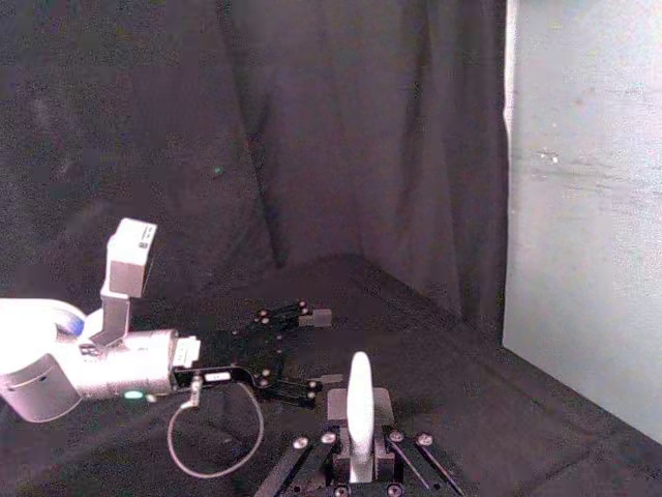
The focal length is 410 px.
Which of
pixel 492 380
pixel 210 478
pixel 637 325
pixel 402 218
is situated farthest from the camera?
pixel 402 218

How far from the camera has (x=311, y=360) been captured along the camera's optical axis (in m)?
0.56

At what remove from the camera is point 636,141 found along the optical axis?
0.60 m

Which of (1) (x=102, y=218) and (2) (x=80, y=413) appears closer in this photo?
(2) (x=80, y=413)

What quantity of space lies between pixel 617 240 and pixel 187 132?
29.24 inches

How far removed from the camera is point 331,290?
746 millimetres

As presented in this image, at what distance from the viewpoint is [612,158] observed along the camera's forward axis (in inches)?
25.17

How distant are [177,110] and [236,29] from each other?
0.17m

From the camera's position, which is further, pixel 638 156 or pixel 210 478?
pixel 638 156

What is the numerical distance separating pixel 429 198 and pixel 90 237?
2.148 feet

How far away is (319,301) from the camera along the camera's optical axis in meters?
0.71

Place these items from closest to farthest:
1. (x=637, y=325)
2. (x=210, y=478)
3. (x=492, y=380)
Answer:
(x=210, y=478) < (x=492, y=380) < (x=637, y=325)

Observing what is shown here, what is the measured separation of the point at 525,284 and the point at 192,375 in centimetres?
73.4

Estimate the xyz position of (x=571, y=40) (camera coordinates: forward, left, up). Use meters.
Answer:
(0.651, -0.389, 0.337)

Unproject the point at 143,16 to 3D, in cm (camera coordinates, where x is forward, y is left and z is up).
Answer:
(62.3, 28.9, 36.1)

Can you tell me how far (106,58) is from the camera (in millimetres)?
627

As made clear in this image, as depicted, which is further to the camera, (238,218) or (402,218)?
(402,218)

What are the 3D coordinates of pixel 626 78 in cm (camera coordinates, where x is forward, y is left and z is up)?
(59.5, -43.6, 25.2)

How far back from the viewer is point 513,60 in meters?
0.75

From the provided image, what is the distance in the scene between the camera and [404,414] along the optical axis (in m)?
0.45

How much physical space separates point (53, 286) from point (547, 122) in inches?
36.55

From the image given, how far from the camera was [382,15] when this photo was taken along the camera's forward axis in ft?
2.37

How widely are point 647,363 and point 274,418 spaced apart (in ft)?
2.06
